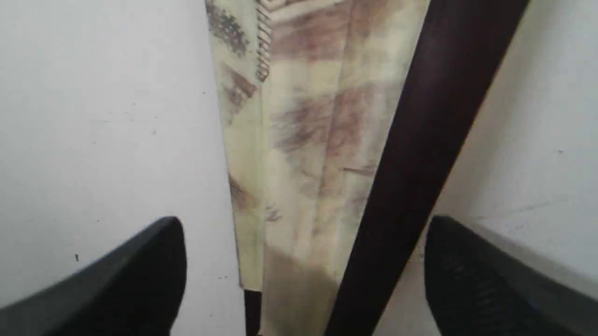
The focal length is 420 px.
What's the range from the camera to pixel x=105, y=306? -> I'd say 7.5cm.
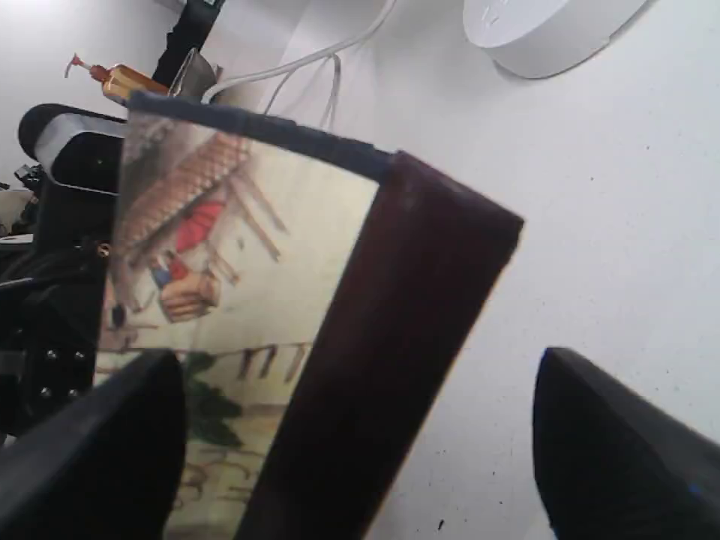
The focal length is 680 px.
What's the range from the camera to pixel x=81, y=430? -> I'd say 8.5cm.
